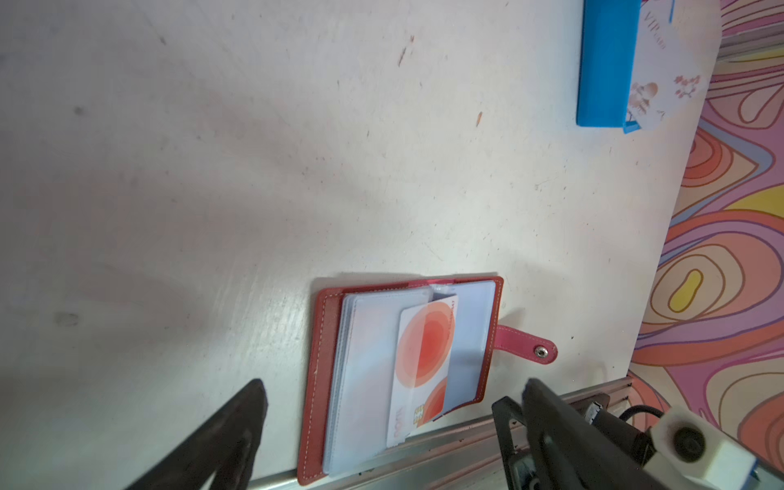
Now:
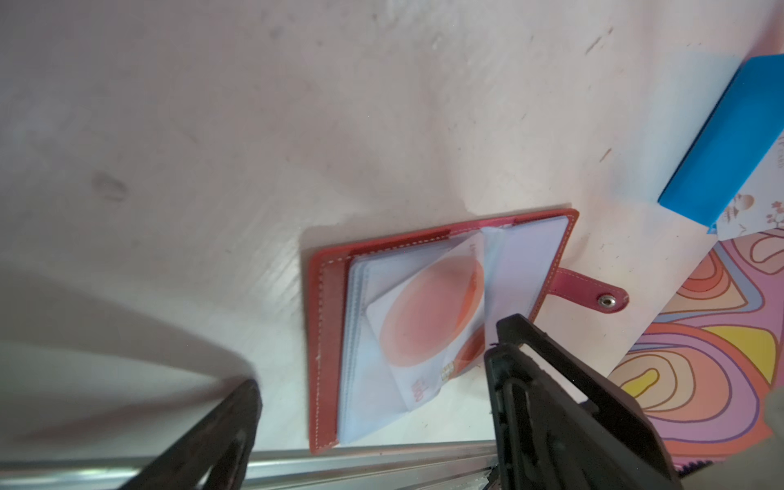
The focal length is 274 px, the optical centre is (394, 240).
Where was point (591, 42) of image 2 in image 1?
[396, 57]
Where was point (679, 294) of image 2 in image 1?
[685, 187]
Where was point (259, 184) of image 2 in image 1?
[167, 275]
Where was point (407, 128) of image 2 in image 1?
[265, 190]
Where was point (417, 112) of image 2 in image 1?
[267, 176]
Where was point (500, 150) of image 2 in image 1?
[360, 166]
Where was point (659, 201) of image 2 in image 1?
[577, 123]
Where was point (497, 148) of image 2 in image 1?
[356, 166]
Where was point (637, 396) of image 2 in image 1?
[690, 304]
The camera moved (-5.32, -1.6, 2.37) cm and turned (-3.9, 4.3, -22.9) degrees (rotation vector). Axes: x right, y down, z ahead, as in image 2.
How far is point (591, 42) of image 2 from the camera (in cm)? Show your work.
Same point in image 1: (396, 57)
Lens distortion: small, but non-square pixels can throw off triangulation
Estimated depth: about 11.1 cm
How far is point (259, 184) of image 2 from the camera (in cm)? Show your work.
Same point in image 1: (167, 275)
Lens distortion: small
Without the rotation = (167, 275) rotated by (3.9, -4.3, 22.9) degrees = (138, 157)
Parallax in x = 138 - 259 = -121 px
Pixels from centre = 138 - 394 = -256 px
Depth = (focal length * move right - pixels from centre * move ahead) / parallax = (274 * (-5.32) - (-256) * 2.37) / (-121) = (-1457.68 - (-606.72)) / (-121) = -850.96 / (-121) = 7.0 cm
